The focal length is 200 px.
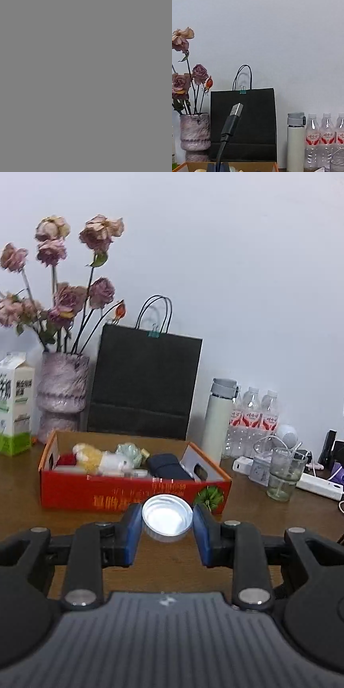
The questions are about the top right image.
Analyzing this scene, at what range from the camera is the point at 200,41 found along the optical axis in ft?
2.955

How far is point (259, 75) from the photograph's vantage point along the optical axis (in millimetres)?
852

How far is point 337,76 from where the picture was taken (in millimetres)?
808

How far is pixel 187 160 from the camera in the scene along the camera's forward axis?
753 millimetres

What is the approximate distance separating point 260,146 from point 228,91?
9.49 inches

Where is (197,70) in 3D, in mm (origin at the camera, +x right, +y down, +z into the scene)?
(-216, -57, 703)

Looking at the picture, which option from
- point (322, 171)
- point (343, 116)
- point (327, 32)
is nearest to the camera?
point (322, 171)

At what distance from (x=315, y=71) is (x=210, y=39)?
1.591ft

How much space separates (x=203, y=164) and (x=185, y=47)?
41.0 centimetres

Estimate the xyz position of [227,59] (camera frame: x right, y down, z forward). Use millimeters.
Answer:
(-130, -117, 876)

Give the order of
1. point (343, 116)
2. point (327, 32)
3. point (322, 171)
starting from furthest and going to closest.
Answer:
1. point (327, 32)
2. point (343, 116)
3. point (322, 171)

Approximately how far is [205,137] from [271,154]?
0.271 meters

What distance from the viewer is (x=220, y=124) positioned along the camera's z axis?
74.9 centimetres

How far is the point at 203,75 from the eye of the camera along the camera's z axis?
70.5 centimetres

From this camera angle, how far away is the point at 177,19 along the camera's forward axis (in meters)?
0.931

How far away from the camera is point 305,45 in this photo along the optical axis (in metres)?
0.835

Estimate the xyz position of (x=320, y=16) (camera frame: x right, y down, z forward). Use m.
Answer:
(0.288, -0.316, 0.835)

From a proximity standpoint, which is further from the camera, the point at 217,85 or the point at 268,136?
the point at 217,85

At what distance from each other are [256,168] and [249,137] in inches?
4.85

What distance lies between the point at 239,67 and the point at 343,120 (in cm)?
49.1

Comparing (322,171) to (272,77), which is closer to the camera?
(322,171)

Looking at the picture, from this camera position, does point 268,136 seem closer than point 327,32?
Yes

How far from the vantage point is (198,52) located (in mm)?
898
